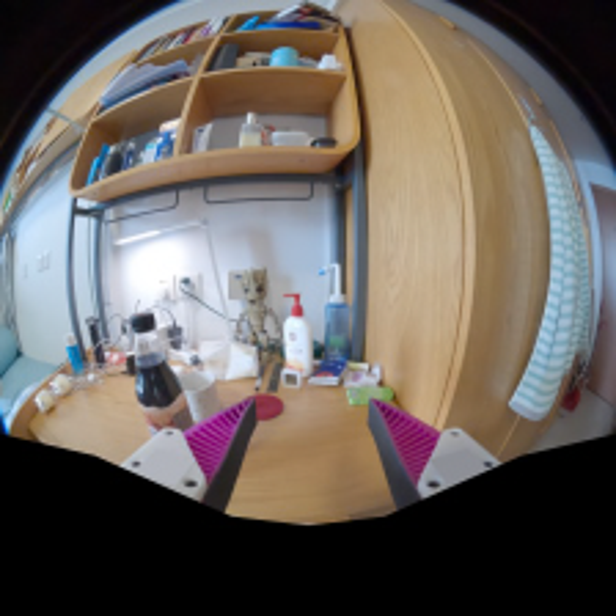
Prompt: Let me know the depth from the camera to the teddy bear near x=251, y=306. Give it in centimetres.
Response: About 61.3cm.

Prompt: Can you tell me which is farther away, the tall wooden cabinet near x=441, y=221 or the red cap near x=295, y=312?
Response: The red cap.

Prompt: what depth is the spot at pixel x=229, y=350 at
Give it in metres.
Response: About 0.562m.

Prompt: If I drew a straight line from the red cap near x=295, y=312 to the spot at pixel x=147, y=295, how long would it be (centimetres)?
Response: About 54.5cm.

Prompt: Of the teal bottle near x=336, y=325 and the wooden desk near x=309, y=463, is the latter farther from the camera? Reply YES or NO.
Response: NO.

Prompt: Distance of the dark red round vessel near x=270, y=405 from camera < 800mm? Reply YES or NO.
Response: YES.

